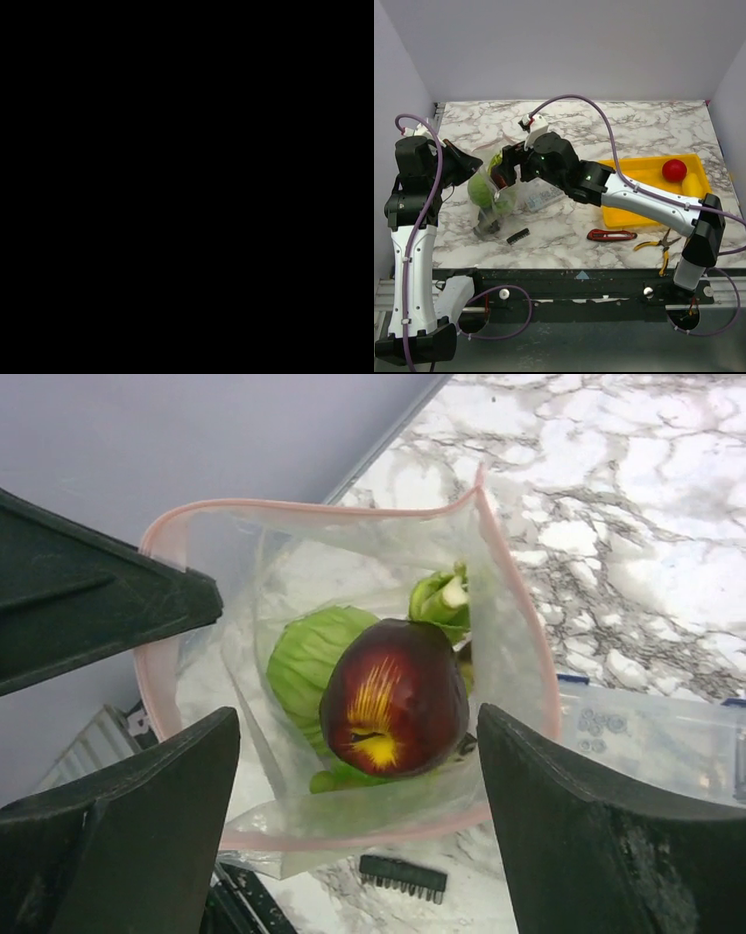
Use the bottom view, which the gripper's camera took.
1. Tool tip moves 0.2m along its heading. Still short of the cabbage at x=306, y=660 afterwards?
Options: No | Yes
No
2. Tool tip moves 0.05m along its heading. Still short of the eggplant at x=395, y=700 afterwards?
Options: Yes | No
No
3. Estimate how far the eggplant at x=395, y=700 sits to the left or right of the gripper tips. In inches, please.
Right: 0.6in.
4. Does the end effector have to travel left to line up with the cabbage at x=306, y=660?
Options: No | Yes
Yes
